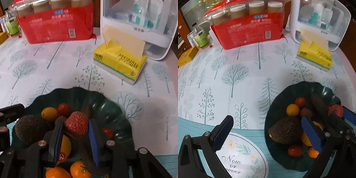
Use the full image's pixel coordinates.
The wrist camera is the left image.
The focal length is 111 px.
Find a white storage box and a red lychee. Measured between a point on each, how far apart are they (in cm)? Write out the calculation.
White storage box: at (140, 14), depth ≈ 22.6 cm
Red lychee: at (76, 125), depth ≈ 11.4 cm
Difference across the image ≈ 33.4 cm
Depth difference = 22.6 - 11.4 = 11.2 cm
Total distance = √(difference across the image² + depth difference²) = √(33.4² + 11.2²) = 35.2 cm
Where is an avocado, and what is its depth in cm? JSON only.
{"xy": [30, 129], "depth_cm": 16.4}
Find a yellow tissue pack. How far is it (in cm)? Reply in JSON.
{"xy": [120, 61], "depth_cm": 24.3}
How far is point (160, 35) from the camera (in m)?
0.216
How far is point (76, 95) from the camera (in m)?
0.237
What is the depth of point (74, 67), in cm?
31.4
